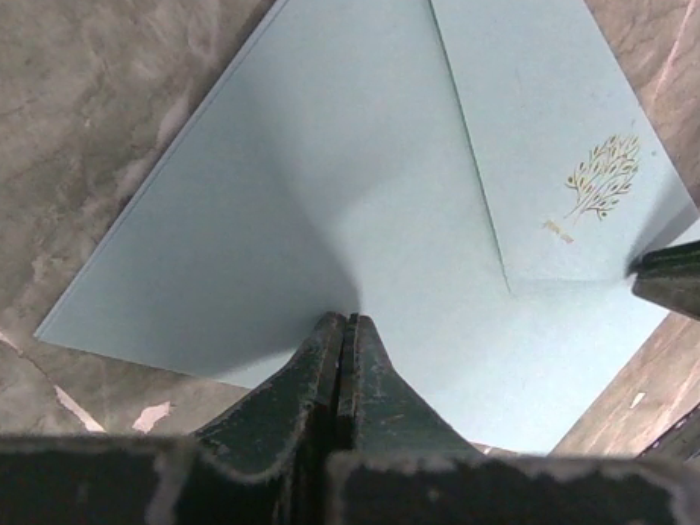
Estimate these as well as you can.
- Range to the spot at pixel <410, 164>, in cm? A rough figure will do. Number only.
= 14
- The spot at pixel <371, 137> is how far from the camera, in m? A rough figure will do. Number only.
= 0.13
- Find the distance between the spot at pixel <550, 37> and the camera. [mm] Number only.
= 137
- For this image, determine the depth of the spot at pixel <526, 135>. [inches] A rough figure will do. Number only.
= 6
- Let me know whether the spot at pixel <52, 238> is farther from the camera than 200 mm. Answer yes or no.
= no
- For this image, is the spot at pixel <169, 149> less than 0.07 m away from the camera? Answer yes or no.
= no
